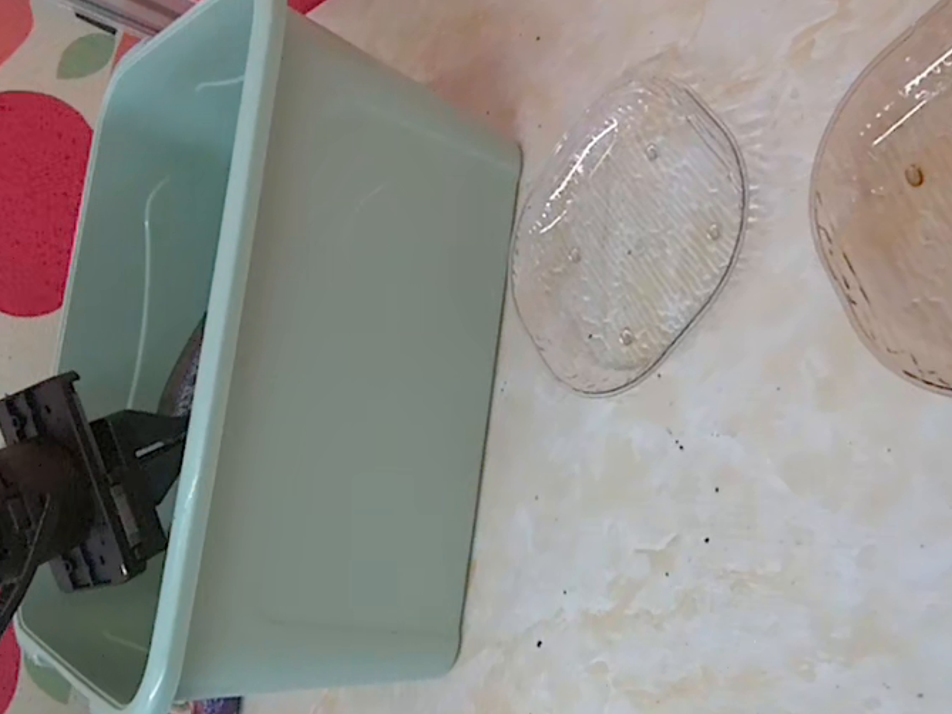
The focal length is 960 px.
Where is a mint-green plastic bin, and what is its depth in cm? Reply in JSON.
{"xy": [298, 202], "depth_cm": 46.6}
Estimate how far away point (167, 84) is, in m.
0.617
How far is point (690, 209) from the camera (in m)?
0.470
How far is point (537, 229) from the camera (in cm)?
55.2
